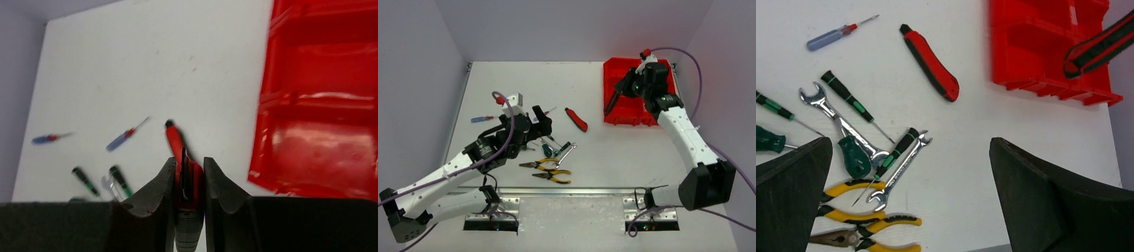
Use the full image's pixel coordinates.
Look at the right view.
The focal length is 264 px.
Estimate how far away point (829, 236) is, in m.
0.342
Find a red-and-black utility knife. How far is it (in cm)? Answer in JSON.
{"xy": [1100, 50], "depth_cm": 32.8}
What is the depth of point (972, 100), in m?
0.502
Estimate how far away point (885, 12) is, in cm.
45.9
